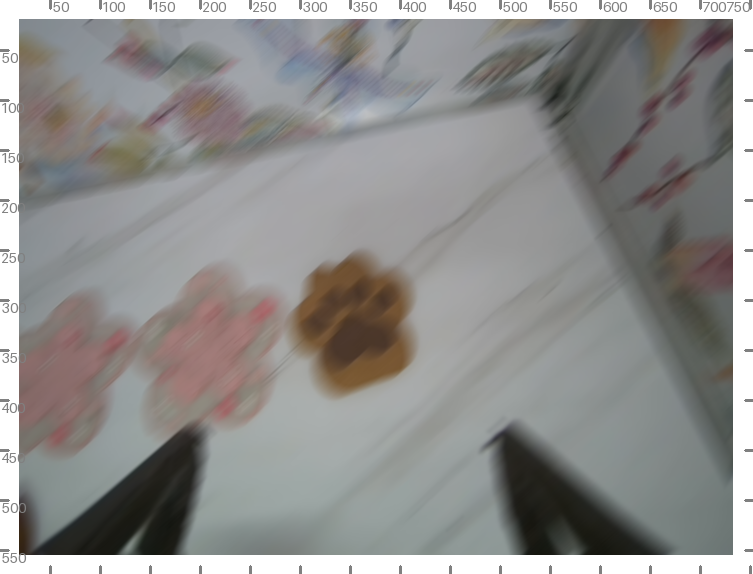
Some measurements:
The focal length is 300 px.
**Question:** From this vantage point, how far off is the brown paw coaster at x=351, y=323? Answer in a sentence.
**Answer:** It's 11.6 inches away.

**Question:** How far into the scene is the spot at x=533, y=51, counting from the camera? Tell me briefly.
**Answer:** Depth: 15.0 inches.

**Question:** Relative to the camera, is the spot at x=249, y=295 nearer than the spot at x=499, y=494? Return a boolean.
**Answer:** false

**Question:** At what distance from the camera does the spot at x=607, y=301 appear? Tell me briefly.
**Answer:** 11.9 inches.

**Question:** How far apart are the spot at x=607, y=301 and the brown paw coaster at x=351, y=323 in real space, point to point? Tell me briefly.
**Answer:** Just about 9.4 inches.

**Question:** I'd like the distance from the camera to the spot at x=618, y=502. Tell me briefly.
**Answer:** About 10.0 inches.

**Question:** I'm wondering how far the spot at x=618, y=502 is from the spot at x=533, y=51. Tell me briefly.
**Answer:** Close to 17.4 inches.

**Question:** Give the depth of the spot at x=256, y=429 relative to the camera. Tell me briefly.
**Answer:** Somewhere near 10.6 inches.

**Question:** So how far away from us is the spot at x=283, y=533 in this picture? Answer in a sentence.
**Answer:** I'd estimate 9.6 inches.

